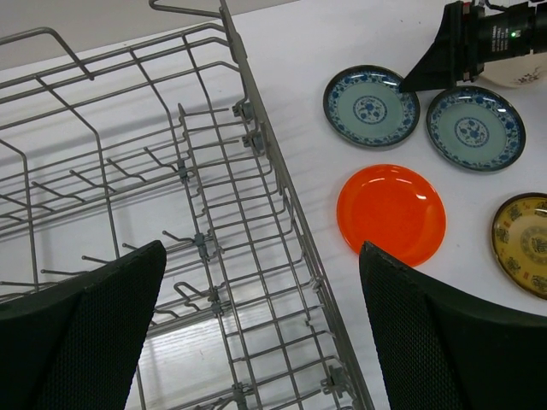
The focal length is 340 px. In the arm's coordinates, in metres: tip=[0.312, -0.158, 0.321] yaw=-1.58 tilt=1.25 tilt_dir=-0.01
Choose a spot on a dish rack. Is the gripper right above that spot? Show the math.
Dish rack: at (138, 143)
Where the gripper would land: (263, 306)
Error right in the picture ≈ -0.198 m
Error up in the picture ≈ 0.237 m
Picture right, in the arm's axes = (cos(yaw), sin(yaw)) = (cos(-1.58), sin(-1.58)) = (-0.009, -1.000)
Picture up, in the arm's axes = (-sin(yaw), cos(yaw)) = (1.000, -0.009)
Move = error right * picture right + error up * picture up = -0.198 * (-0.009, -1.000) + 0.237 * (1.000, -0.009) = (0.239, 0.196) m
New position = tip + move = (0.312, -0.158) + (0.239, 0.196) = (0.551, 0.038) m
Length of the move = sqrt(0.239^2 + 0.196^2) = 0.309 m
Lined up (within 0.02 m)? 0.309 >= 0.02, so no
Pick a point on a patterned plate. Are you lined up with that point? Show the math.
Patterned plate: at (365, 107)
Where the gripper would land: (263, 306)
Error right in the picture ≈ 0.154 m
Error up in the picture ≈ 0.304 m
Picture right, in the arm's axes = (cos(yaw), sin(yaw)) = (cos(-1.58), sin(-1.58)) = (-0.009, -1.000)
Picture up, in the arm's axes = (-sin(yaw), cos(yaw)) = (1.000, -0.009)
Move = error right * picture right + error up * picture up = 0.154 * (-0.009, -1.000) + 0.304 * (1.000, -0.009) = (0.303, -0.157) m
New position = tip + move = (0.312, -0.158) + (0.303, -0.157) = (0.615, -0.315) m
Length of the move = sqrt(0.303^2 + (-0.157)^2) = 0.341 m
Lined up (within 0.02 m)? 0.341 >= 0.02, so no
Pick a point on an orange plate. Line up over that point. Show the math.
Orange plate: at (390, 208)
Where the gripper would land: (263, 306)
Error right in the picture ≈ 0.176 m
Error up in the picture ≈ 0.134 m
Picture right, in the arm's axes = (cos(yaw), sin(yaw)) = (cos(-1.58), sin(-1.58)) = (-0.009, -1.000)
Picture up, in the arm's axes = (-sin(yaw), cos(yaw)) = (1.000, -0.009)
Move = error right * picture right + error up * picture up = 0.176 * (-0.009, -1.000) + 0.134 * (1.000, -0.009) = (0.132, -0.177) m
New position = tip + move = (0.312, -0.158) + (0.132, -0.177) = (0.444, -0.335) m
Length of the move = sqrt(0.132^2 + (-0.177)^2) = 0.221 m
Already lined up (within 0.02 m)? 0.221 >= 0.02, so no
